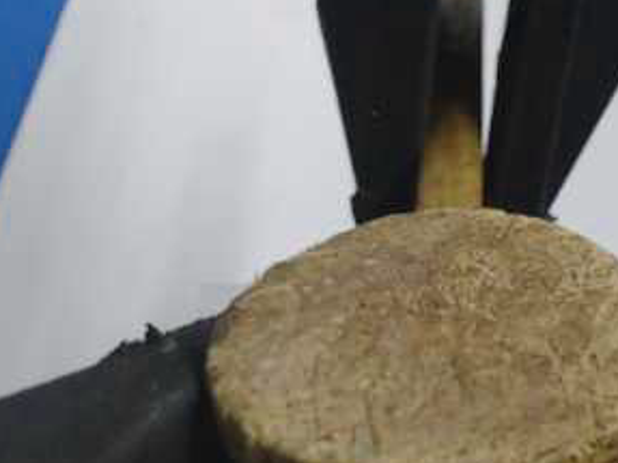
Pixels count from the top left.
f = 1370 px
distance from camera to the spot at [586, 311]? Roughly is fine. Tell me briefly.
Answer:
13 centimeters.
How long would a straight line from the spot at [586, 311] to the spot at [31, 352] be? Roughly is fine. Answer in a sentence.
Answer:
It's about 31 centimeters.
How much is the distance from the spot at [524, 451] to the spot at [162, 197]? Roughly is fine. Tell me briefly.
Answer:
Estimated: 36 centimeters.
